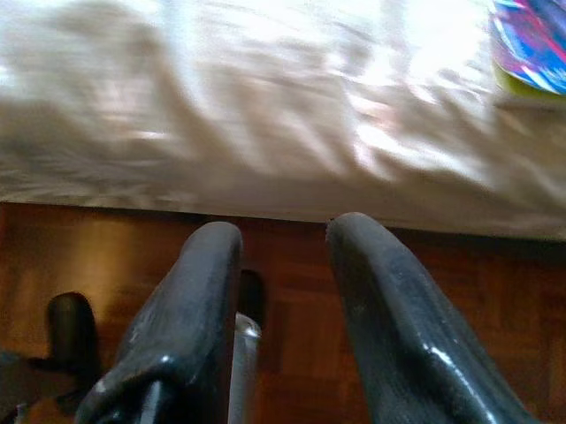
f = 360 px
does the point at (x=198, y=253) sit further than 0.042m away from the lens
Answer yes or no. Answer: yes
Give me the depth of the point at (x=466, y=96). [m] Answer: 0.230m
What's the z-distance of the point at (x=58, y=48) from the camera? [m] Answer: 0.222m
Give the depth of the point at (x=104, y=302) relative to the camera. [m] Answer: 0.658m
